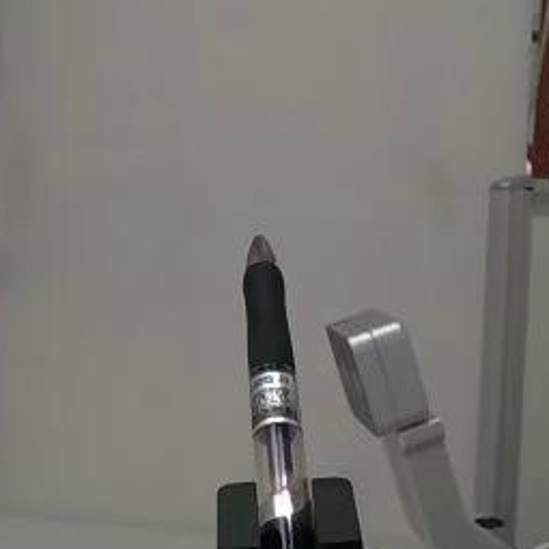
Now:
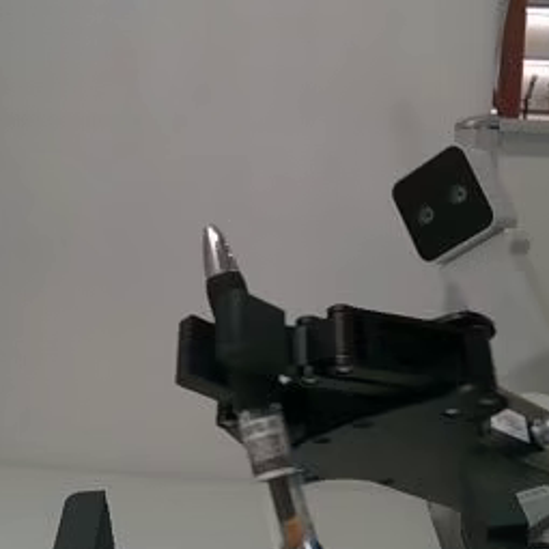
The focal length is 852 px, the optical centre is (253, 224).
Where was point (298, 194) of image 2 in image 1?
[334, 253]
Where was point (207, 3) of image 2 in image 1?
[246, 68]
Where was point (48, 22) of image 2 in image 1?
[93, 88]
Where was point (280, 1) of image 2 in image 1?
[317, 66]
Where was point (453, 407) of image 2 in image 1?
moved
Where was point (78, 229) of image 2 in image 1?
[120, 286]
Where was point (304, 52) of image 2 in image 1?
[340, 115]
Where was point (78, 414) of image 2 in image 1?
[118, 468]
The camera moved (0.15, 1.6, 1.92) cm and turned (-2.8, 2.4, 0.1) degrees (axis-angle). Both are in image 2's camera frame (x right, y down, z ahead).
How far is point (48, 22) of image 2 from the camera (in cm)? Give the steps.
In image 1: (93, 88)
Lens distortion: small
Corrected for the turn = (93, 88) rotated by (2.8, -2.4, -0.1) degrees = (54, 44)
Shift in y = 44 - 22 = 22 px
Pixels from centre = 44 - 224 = -180 px
Depth = (focal length * move down - pixels from centre * move ahead) / shift = (852 * 1.6 - (-180) * 1.92) / 22 = (1363.2 - (-345.6)) / 22 = 1708.8 / 22 = 77.7 cm
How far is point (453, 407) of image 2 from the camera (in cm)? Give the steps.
In image 1: it moved, so can't triangulate
Depth by eye: about 23.7 cm
